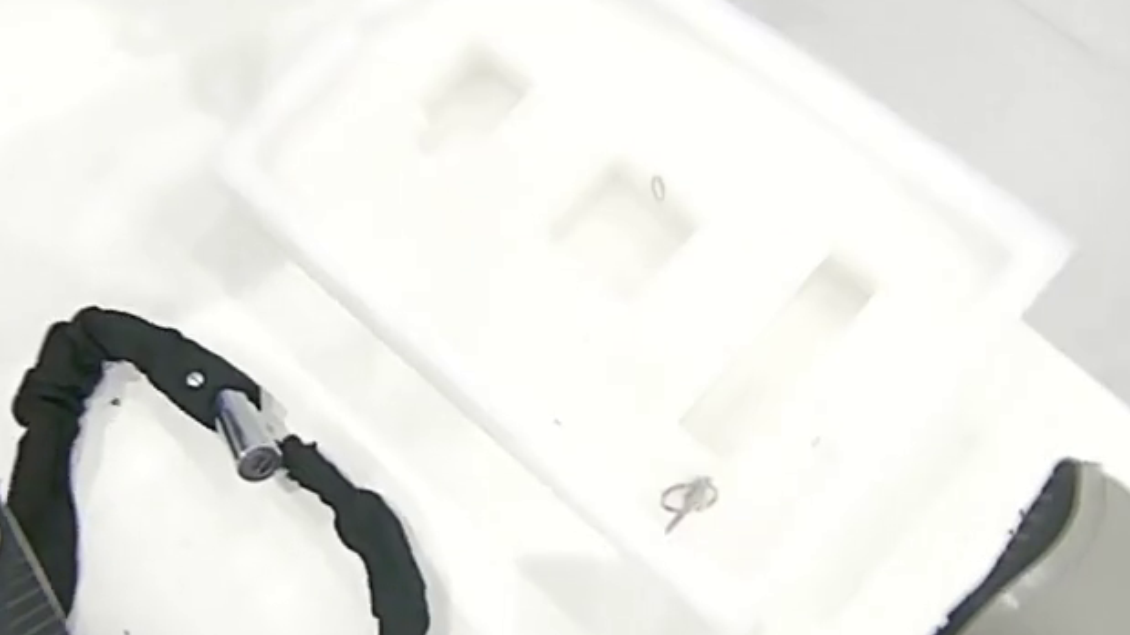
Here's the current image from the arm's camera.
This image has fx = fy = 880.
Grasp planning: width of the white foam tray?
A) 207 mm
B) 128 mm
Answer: A
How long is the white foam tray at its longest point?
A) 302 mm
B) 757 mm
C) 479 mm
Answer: A
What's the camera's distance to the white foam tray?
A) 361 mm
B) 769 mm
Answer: A
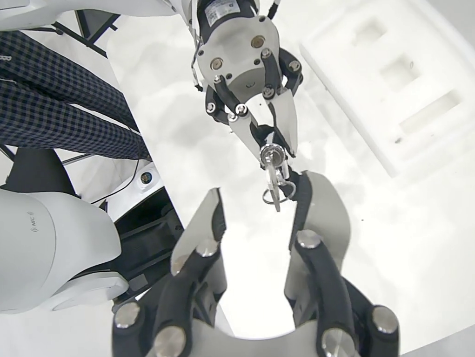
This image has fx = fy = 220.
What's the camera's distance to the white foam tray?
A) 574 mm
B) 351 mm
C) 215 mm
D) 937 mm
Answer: B
